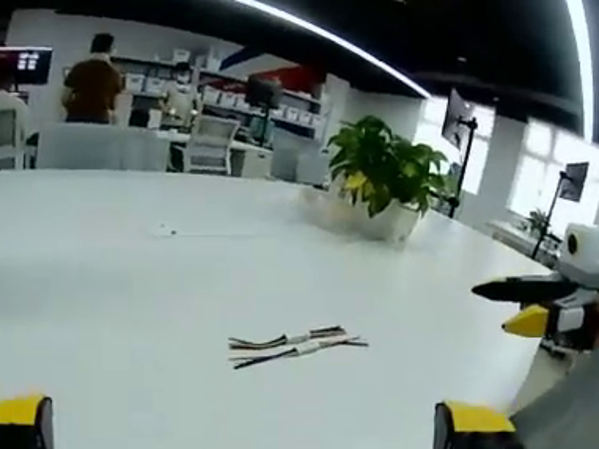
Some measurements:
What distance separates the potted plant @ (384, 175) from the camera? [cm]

Roughly 84.5 centimetres

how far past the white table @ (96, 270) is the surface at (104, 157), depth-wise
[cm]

Roughly 61.2 centimetres

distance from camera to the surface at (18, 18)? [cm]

Roughly 303.8 centimetres

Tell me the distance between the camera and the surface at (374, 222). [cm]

Roughly 89.1 centimetres

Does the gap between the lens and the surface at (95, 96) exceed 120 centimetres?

Yes

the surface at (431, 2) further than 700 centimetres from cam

No

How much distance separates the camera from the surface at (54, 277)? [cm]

Roughly 33.9 centimetres

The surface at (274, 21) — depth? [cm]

Roughly 492.3 centimetres

